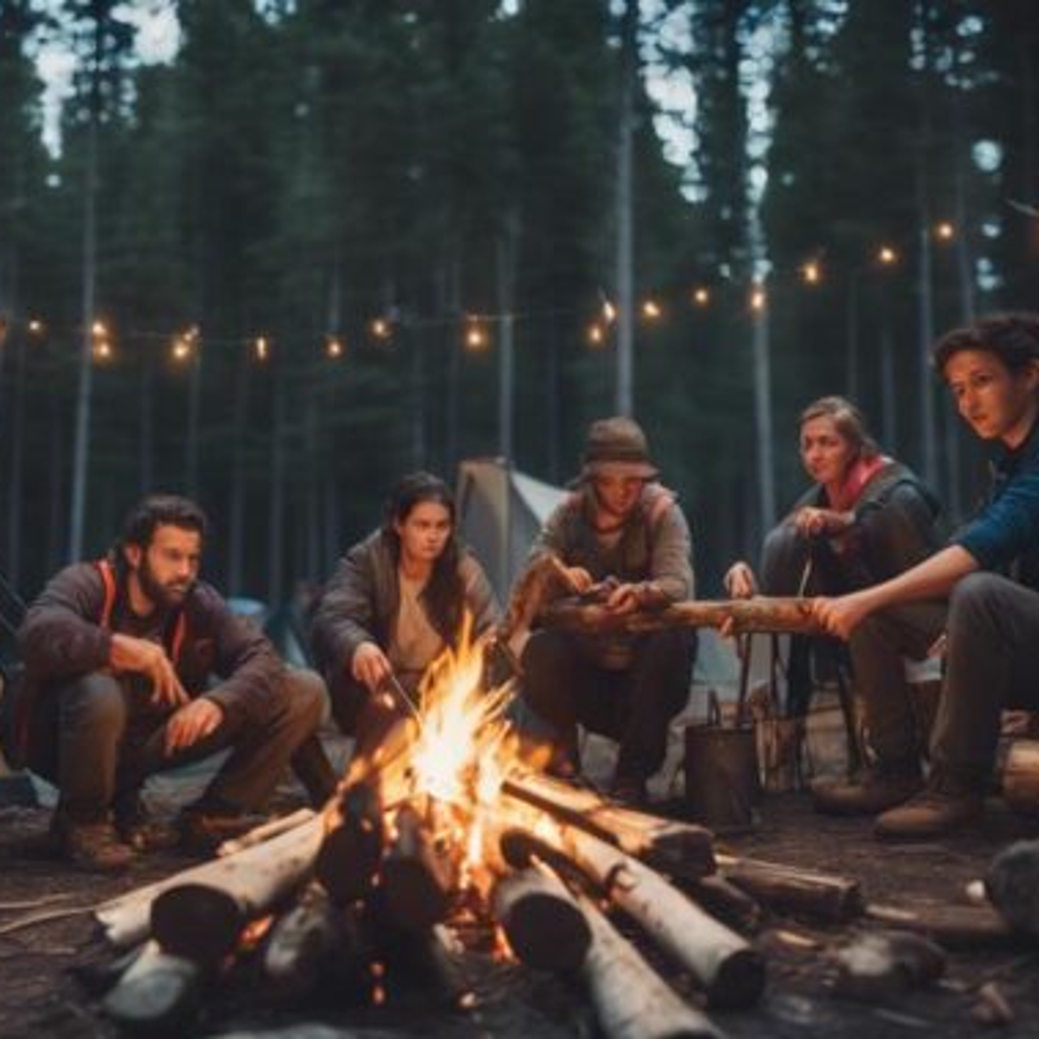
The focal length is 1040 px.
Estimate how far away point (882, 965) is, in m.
2.195
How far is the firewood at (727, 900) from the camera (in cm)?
272.5
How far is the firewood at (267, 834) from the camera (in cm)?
318.5
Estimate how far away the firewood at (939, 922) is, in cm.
245.3
